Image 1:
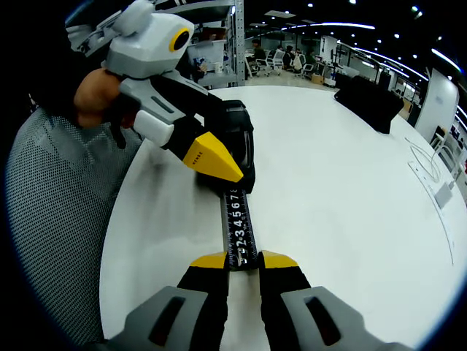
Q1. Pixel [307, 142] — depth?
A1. 9.1 inches.

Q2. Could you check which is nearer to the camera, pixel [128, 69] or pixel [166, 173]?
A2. Pixel [128, 69].

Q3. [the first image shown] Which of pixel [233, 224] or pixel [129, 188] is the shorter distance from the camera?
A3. Pixel [233, 224].

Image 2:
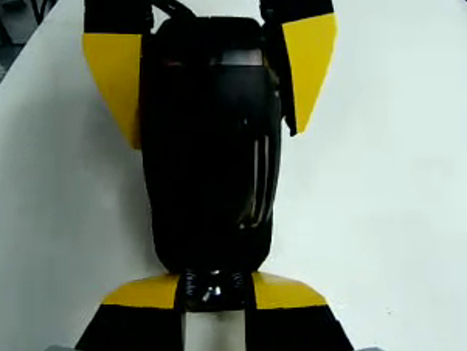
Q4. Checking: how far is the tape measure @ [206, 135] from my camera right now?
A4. 3.6 inches.

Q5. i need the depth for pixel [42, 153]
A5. 6.7 inches.

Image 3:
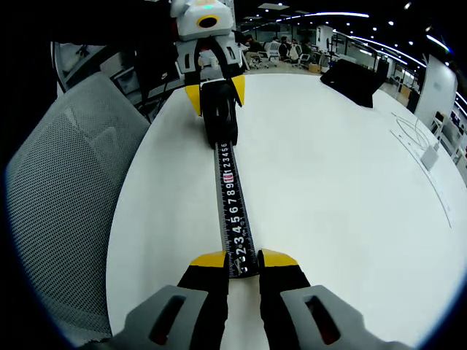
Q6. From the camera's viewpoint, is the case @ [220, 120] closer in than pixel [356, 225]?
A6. No.

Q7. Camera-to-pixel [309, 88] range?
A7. 14.9 inches.

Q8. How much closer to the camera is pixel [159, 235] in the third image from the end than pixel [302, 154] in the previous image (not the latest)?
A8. 1.6 inches.

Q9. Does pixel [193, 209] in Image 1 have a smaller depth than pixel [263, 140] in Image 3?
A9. Yes.

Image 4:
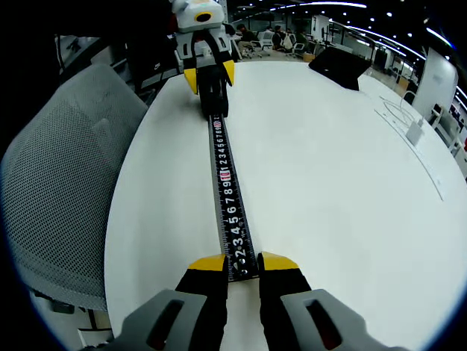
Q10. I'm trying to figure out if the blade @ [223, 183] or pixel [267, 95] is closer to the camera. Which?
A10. The blade @ [223, 183].

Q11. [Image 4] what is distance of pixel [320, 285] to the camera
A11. 3.8 inches.

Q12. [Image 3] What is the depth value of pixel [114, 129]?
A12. 8.5 inches.

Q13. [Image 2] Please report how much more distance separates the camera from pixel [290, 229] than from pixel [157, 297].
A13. 2.5 inches.

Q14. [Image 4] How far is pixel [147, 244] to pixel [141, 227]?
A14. 0.9 inches.

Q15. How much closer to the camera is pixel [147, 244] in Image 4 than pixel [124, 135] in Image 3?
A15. 4.0 inches.

